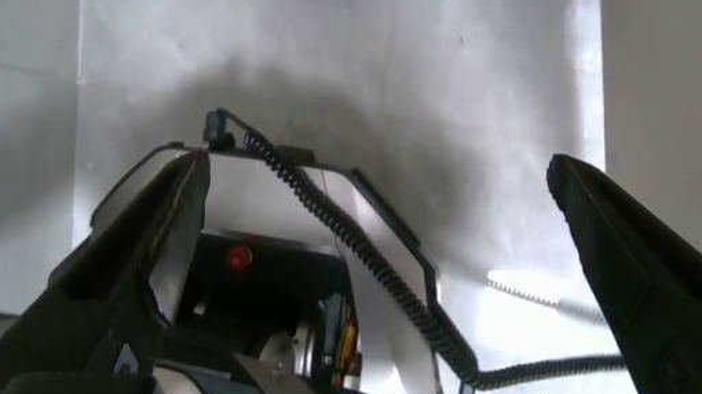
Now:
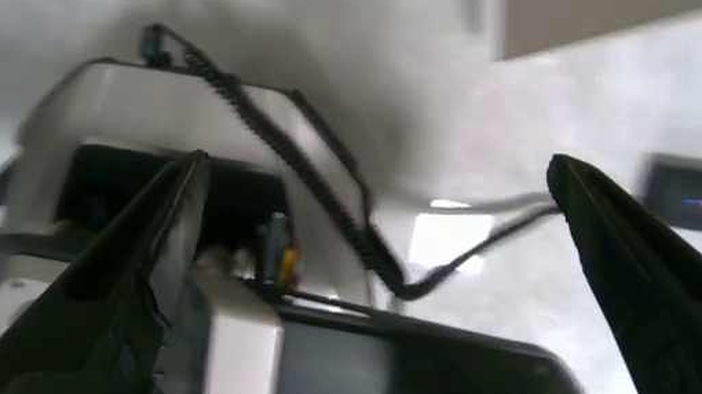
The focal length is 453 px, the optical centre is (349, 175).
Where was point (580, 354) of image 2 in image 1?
out of view
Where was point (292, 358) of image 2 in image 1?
out of view
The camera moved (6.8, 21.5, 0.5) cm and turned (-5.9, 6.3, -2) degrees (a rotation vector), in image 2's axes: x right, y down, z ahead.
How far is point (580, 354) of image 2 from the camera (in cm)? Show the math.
In image 1: out of view, so can't triangulate
Depth by eye: about 79.3 cm
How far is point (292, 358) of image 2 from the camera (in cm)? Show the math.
In image 1: out of view, so can't triangulate
Depth by eye: about 35.1 cm
